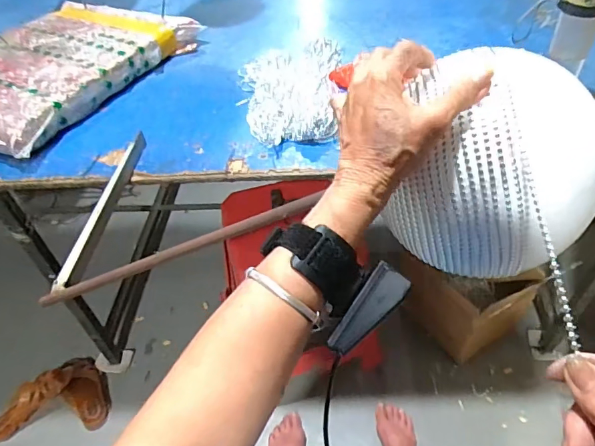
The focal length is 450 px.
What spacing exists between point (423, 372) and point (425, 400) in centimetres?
7.4

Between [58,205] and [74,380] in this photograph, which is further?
[58,205]

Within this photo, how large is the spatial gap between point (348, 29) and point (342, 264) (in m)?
1.01

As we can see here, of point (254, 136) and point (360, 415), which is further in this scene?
point (360, 415)

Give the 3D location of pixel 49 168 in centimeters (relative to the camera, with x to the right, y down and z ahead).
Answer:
(-41.2, -9.1, 78.2)

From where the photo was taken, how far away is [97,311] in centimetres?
122.4

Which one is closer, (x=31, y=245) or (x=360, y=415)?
(x=31, y=245)

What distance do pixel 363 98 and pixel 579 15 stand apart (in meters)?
0.63

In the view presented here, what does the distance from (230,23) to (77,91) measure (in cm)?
50.2

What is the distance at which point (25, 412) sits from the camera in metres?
1.22

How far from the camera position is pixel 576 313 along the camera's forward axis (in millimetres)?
1079

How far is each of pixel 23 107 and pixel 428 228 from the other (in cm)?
75.9

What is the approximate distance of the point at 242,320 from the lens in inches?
10.51

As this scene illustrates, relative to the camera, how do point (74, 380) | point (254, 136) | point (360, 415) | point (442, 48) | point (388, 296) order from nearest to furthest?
point (388, 296), point (254, 136), point (442, 48), point (360, 415), point (74, 380)

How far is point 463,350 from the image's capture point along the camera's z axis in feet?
3.85

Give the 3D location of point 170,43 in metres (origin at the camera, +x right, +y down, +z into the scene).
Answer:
(-0.289, -0.414, 1.054)

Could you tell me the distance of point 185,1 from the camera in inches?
53.51

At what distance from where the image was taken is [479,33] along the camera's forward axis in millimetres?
1073

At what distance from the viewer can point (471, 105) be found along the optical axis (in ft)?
0.99

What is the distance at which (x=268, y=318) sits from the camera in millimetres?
269

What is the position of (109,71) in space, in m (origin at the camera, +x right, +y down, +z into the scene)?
(-0.370, -0.299, 0.916)

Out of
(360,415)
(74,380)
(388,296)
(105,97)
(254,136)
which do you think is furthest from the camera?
(74,380)

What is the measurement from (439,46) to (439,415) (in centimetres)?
92.6
